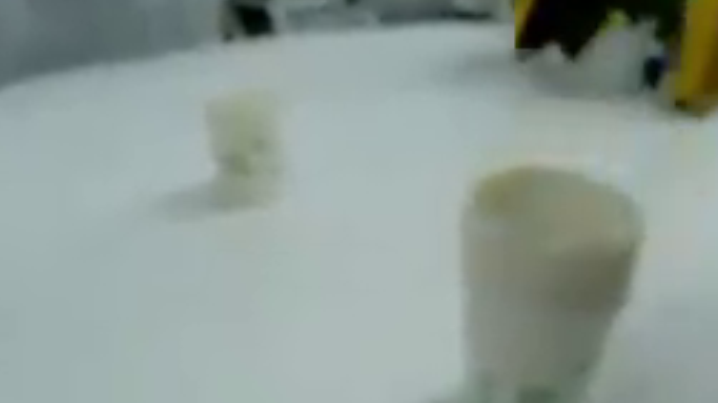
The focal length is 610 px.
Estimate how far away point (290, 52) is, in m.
1.04
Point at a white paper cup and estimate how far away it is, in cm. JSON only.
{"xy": [524, 287], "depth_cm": 21.4}
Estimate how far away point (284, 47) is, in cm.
110.6
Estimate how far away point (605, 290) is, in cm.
21.2
